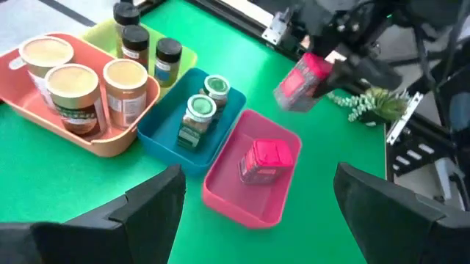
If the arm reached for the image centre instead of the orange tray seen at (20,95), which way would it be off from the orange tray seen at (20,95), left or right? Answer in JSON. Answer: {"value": "right"}
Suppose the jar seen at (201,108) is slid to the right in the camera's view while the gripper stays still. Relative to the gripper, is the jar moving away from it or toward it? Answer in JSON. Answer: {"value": "toward it"}
